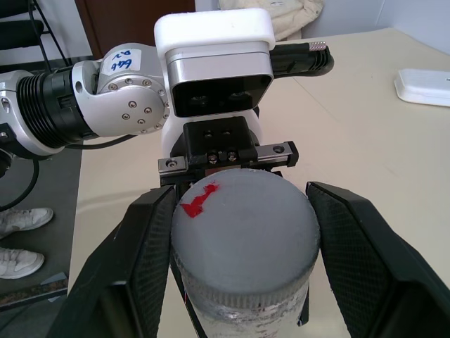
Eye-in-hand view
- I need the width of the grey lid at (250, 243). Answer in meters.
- 0.046m
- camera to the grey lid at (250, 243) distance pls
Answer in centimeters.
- 8.3cm
